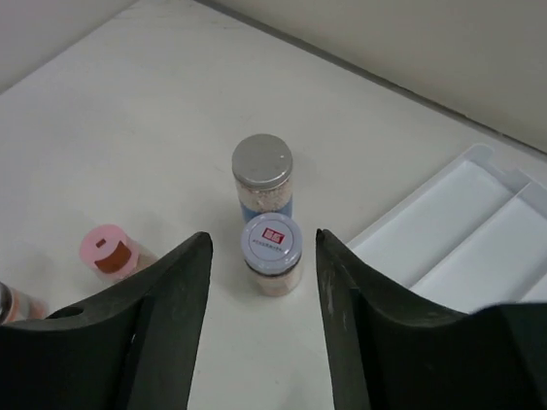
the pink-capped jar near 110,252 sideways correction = Left: 15.2 centimetres
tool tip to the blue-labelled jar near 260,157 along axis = 17.3 centimetres
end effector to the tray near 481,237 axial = 17.1 centimetres
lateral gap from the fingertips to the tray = Right: 25.5 centimetres
